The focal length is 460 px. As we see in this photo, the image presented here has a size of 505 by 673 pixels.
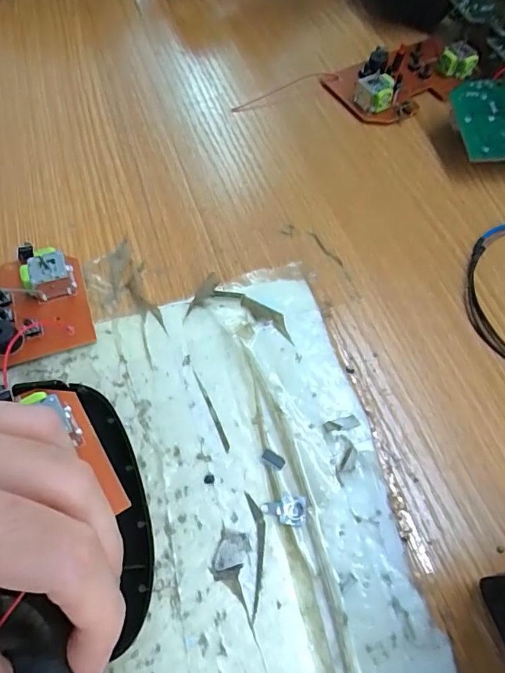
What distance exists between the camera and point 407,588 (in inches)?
6.14

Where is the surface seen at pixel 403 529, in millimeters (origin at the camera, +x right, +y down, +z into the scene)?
(55, 70, 167)

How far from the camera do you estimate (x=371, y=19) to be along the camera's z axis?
33.5cm

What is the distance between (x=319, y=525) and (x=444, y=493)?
5.0 cm

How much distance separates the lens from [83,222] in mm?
235

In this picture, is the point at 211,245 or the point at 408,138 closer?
the point at 211,245

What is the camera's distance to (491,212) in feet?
0.800

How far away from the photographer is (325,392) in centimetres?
19.0

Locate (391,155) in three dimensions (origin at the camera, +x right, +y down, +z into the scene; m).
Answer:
(0.080, -0.103, 0.262)

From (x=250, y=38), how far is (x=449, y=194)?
203mm

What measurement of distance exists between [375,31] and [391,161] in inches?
5.75

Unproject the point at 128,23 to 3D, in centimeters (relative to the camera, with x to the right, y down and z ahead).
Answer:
(-9.0, -22.7, 33.4)

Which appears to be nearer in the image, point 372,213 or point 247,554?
point 247,554

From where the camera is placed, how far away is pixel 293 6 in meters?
0.362

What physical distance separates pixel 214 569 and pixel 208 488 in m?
0.027

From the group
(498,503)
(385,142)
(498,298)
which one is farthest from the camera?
(385,142)

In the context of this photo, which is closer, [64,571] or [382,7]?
[64,571]

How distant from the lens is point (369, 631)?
150mm

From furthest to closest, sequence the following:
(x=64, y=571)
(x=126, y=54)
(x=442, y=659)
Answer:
(x=126, y=54), (x=442, y=659), (x=64, y=571)

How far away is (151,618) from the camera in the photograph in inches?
5.95

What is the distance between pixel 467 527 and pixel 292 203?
0.555 ft

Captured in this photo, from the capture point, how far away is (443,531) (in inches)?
6.57

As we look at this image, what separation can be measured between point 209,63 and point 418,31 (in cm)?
14.5
